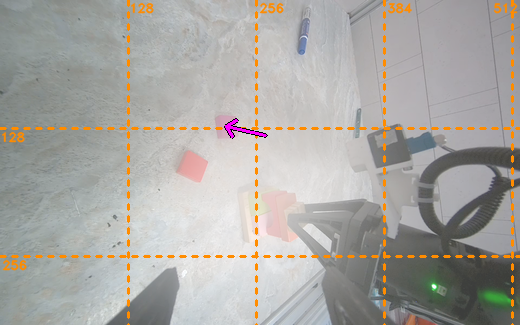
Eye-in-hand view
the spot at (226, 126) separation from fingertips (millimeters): 216
